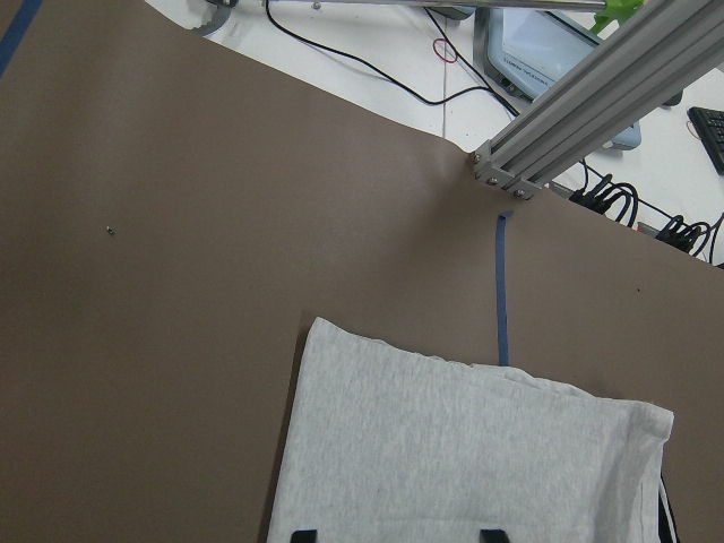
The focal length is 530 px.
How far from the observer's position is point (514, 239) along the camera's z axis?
1.613 feet

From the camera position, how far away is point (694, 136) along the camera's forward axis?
3.350 feet

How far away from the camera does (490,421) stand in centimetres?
39.9

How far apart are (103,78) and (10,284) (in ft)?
0.518

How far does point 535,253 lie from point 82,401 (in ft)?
1.284

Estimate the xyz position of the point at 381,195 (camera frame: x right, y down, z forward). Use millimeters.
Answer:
(16, -66, 437)

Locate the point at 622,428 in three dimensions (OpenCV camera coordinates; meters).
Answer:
(0.228, 0.135, 0.461)

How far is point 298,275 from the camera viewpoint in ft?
1.219

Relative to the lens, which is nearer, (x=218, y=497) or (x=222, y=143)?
(x=218, y=497)

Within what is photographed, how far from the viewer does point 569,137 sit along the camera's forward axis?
0.434 meters

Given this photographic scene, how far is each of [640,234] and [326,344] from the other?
42.6 centimetres

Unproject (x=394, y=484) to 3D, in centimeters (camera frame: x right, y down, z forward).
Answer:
(2.1, 13.8, 34.4)

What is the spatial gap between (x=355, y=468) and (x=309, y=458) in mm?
33

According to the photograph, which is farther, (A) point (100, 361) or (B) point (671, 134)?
(B) point (671, 134)

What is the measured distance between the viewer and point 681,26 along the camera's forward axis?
1.108 ft

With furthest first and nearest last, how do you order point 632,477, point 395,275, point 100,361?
point 632,477
point 395,275
point 100,361

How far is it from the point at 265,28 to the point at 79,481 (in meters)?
0.505

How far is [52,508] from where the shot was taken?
0.845 ft

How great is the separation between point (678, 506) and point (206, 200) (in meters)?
0.471

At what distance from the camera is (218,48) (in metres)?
0.416

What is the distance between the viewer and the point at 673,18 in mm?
332

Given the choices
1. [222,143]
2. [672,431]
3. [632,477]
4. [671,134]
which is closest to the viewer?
[222,143]

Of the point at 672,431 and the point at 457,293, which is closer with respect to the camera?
the point at 457,293
